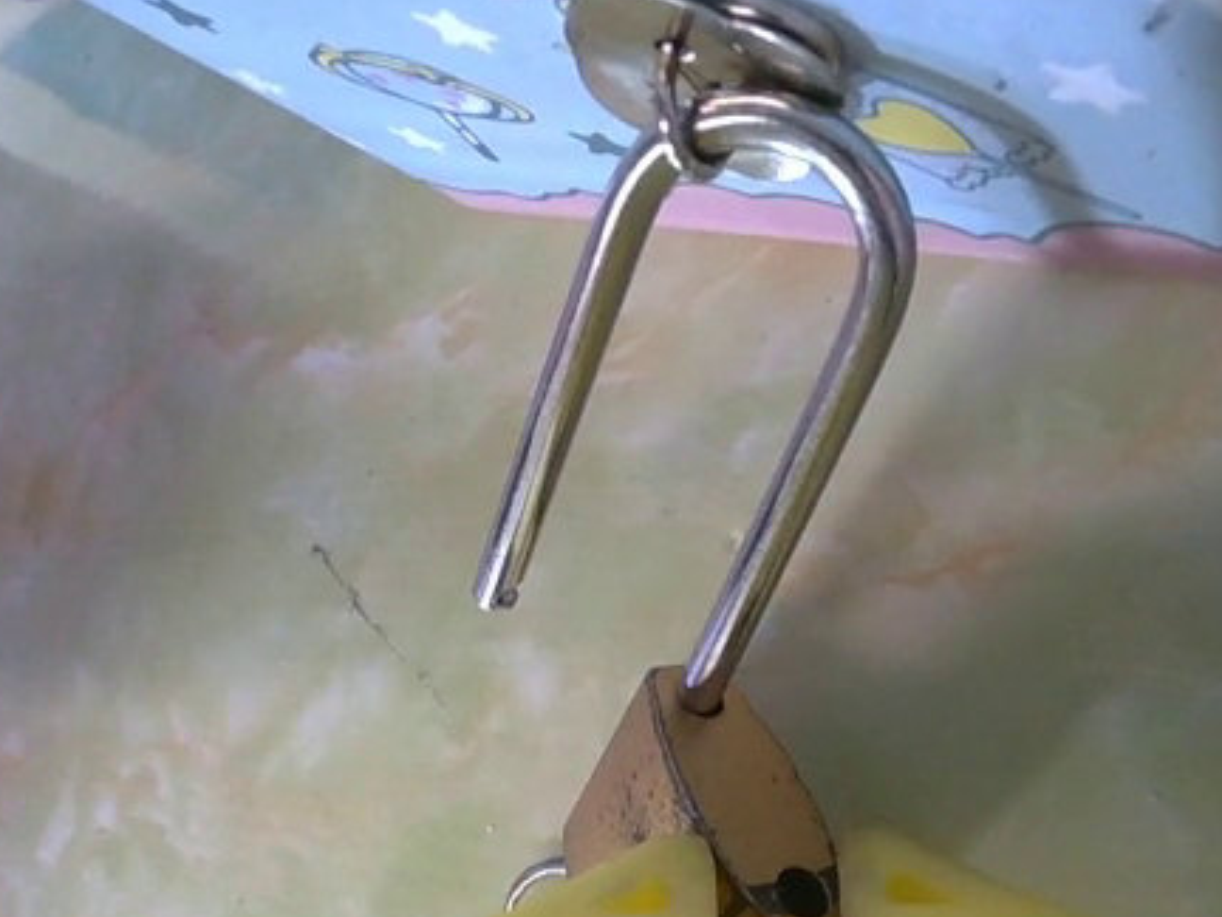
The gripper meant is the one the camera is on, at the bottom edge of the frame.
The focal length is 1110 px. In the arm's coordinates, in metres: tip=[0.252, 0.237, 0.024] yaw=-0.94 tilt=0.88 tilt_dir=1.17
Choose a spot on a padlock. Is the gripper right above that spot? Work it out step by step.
Padlock: at (685, 785)
Where the gripper would land: (778, 895)
Error right in the image ≈ -0.008 m
Error up in the image ≈ 0.010 m
Image right, in the arm's axes = (cos(yaw), sin(yaw)) = (cos(-0.94), sin(-0.94)) = (0.590, -0.808)
Image up, in the arm's axes = (-sin(yaw), cos(yaw)) = (0.808, 0.590)
Move = error right × image right + error up × image up = -0.008 × (0.590, -0.808) + 0.010 × (0.808, 0.590) = (0.003, 0.012) m
Goal = tip + move = (0.252, 0.237) + (0.003, 0.012) = (0.255, 0.249) m
Distance to move = √(0.003² + 0.012²) = 0.012 m
Lined up (within 0.02 m)? 0.012 < 0.02, so yes
